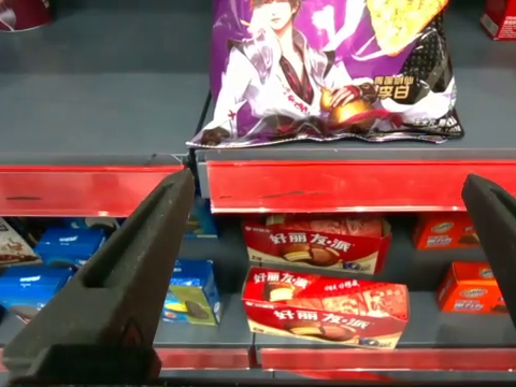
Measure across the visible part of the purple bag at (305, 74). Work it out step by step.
True span: about 15.5 cm
Opposite edges: (211, 74), (452, 74)
Apparent span = 452 - 211 = 241 px
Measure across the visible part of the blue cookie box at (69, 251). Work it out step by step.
True span: about 5.3 cm
Opposite edges: (69, 264), (70, 229)
Apparent span = sqrt((70 - 69)^2 + (264 - 229)^2) = 35 px
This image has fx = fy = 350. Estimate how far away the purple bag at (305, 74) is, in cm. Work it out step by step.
Distance = focal length * true span / apparent span = 350 * 15.5 / 241 = 22.5 cm
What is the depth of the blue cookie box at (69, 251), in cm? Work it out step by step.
Distance = focal length * true span / apparent span = 350 * 5.3 / 35 = 53.0 cm
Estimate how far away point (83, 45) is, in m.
0.364
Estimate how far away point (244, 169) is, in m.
0.244
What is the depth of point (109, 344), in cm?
6.4
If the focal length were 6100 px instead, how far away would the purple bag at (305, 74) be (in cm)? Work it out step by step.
Distance = focal length * true span / apparent span = 6100 * 15.5 / 241 = 392.3 cm
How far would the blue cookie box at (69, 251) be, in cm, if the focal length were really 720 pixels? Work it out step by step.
Distance = focal length * true span / apparent span = 720 * 5.3 / 35 = 109.0 cm
